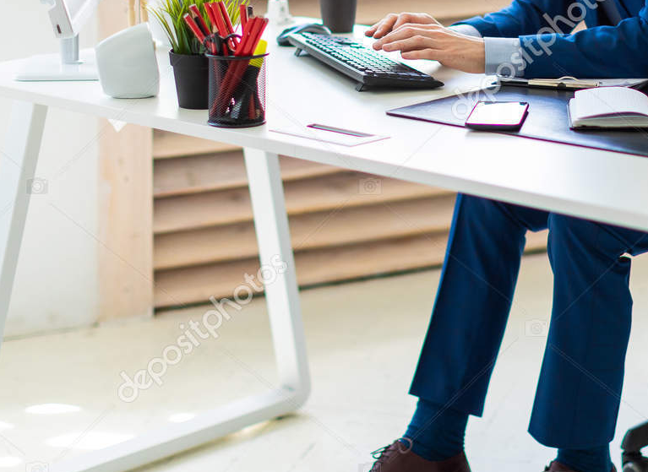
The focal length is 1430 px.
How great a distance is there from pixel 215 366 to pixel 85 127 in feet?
2.11

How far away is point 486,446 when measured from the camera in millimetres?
2682

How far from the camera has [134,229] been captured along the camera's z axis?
342cm

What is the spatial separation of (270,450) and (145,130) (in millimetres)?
940

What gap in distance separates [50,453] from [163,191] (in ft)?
2.79

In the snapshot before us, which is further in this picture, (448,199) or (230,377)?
(448,199)

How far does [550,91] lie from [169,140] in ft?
4.94

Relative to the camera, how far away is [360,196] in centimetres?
362

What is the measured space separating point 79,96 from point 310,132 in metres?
0.46

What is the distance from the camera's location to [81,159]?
3365mm

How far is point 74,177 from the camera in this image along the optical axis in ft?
11.1

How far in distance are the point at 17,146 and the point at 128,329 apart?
1040mm

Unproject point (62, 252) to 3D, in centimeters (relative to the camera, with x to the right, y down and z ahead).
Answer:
(-60, 4, 340)

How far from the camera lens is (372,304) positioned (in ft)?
11.5

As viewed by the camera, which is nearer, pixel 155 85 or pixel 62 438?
pixel 155 85

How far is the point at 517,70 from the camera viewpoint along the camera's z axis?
7.04ft

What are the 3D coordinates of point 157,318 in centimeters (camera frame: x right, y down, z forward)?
(-39, 20, 348)

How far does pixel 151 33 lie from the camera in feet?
7.69

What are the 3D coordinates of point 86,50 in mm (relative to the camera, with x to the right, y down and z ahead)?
(-405, -319, 2493)

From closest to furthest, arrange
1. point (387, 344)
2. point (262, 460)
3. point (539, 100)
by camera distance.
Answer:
point (539, 100) → point (262, 460) → point (387, 344)

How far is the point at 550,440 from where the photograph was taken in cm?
220

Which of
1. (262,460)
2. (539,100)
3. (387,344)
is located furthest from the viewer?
(387,344)

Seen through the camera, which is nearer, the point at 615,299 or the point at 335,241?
the point at 615,299
